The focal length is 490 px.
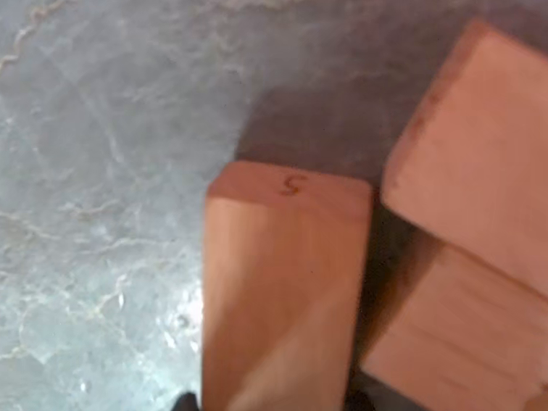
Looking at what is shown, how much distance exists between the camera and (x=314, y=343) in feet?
0.259

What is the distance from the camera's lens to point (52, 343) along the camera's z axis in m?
0.117

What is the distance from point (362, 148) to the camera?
8.0 cm

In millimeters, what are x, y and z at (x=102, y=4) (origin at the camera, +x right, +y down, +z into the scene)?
(-29, -32, 80)

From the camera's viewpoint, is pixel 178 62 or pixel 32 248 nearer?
pixel 178 62

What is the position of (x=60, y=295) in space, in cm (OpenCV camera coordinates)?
(-4.7, 1.8, 11.0)

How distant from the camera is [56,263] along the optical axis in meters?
0.107

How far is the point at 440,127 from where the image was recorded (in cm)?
6.2

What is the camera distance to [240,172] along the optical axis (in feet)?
0.266

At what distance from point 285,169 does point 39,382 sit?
0.280 ft

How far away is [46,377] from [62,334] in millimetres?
15

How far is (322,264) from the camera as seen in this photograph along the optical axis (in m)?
0.073

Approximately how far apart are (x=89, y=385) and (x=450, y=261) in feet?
0.299

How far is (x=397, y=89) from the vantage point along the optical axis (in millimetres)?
75

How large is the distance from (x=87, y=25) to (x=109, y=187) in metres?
0.029

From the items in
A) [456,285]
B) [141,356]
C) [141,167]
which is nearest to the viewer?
[456,285]

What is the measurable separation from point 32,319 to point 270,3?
0.288 feet

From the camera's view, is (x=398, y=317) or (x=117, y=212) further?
(x=117, y=212)

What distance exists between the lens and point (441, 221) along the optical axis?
6.6 cm

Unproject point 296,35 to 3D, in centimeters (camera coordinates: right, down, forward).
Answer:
(0.3, -2.5, 7.5)

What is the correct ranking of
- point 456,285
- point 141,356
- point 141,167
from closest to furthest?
point 456,285
point 141,167
point 141,356

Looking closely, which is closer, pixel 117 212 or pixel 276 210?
pixel 276 210
